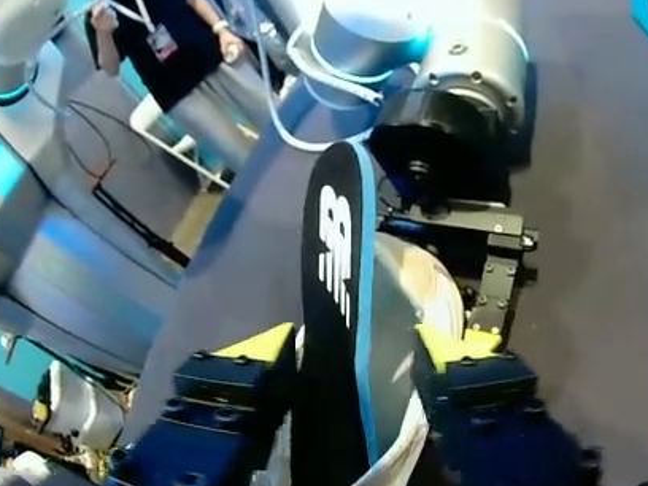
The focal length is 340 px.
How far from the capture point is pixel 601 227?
0.622 ft

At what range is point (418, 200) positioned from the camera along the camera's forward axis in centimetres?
21.2

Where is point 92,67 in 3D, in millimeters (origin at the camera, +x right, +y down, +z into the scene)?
(-1588, -1088, 1608)

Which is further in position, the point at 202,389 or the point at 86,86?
the point at 86,86

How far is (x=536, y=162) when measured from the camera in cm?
25.1

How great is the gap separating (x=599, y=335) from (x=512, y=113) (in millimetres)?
176

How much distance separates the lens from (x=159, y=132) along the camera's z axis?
6.524 feet

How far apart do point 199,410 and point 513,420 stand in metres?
0.08

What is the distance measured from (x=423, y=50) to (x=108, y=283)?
2.276 feet

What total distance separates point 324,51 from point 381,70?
0.06 m

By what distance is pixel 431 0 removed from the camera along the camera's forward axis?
235 millimetres

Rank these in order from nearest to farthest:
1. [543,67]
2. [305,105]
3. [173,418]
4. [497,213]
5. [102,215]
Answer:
1. [173,418]
2. [497,213]
3. [543,67]
4. [305,105]
5. [102,215]

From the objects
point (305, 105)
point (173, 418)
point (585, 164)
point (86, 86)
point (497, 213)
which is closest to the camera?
point (173, 418)

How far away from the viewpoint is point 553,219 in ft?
0.71

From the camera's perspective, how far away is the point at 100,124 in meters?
1.75

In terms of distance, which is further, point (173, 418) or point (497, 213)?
point (497, 213)

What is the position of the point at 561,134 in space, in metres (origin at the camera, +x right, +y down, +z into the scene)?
(0.225, -0.099, 0.247)

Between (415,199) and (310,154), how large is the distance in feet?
0.84

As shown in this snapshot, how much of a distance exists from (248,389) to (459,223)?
16.0 centimetres

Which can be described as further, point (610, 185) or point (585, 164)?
point (585, 164)

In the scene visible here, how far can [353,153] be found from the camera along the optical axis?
12.5cm

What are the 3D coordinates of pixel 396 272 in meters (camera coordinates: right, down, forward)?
(0.032, 0.014, 0.148)

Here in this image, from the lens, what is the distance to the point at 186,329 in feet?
1.26
